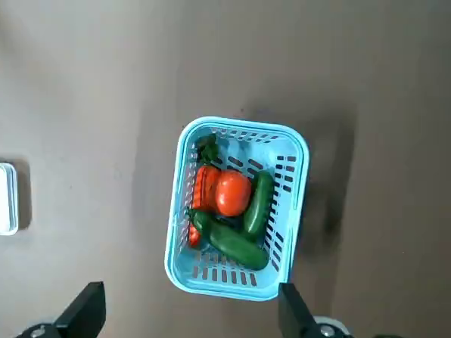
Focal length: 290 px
Compute the x-y correction (end-effector frame, no approach) needed to point the gripper at the light-blue shopping basket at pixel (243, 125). (in meters) Answer in a sentence. -> In the wrist camera view, aligning the jaws with the light-blue shopping basket takes a move of 0.057 meters right and 0.107 meters up.
Which way should the end effector shift to line up with the tomato, left or right? Answer in a sentence. -> With respect to the fingers, the tomato is located on the right.
how far is the light-blue shopping basket in front of gripper along the direction its pointing
(in meters) Answer in a sentence. -> Along the gripper's pointing direction, the light-blue shopping basket lies ahead of the fingertips by 0.295 meters.
How far forward along the gripper's axis does the tomato sit relative to the gripper's fingertips (meters)? Answer in a sentence. -> The axial distance from the jaws to the tomato is 0.373 meters.
